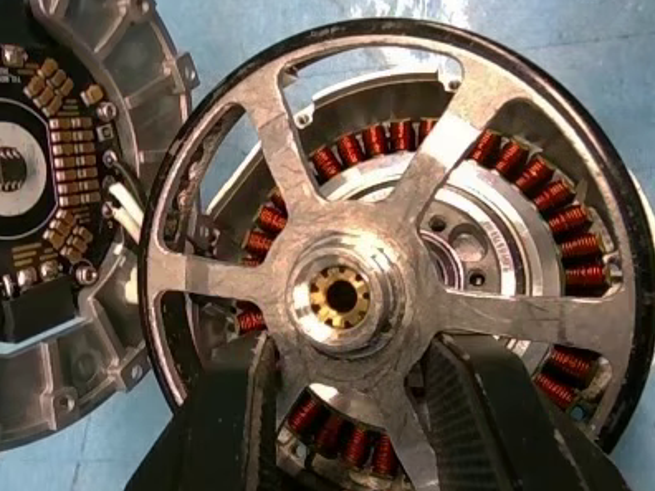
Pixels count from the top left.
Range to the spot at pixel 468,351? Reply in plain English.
Along the camera's viewing axis, the spot at pixel 468,351 is 84 millimeters out.
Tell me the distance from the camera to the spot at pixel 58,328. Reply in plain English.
Measured from the camera, the spot at pixel 58,328 is 113 millimeters away.
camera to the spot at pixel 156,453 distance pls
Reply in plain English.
The spot at pixel 156,453 has a depth from the camera of 71 millimeters.
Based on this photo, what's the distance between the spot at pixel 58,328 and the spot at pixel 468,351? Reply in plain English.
The distance of the spot at pixel 58,328 from the spot at pixel 468,351 is about 73 millimeters.
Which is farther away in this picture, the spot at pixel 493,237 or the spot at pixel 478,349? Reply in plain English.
Of the spot at pixel 493,237 and the spot at pixel 478,349, the one sitting further away is the spot at pixel 493,237.
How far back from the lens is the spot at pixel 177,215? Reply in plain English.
In camera coordinates, the spot at pixel 177,215 has a depth of 123 millimeters.
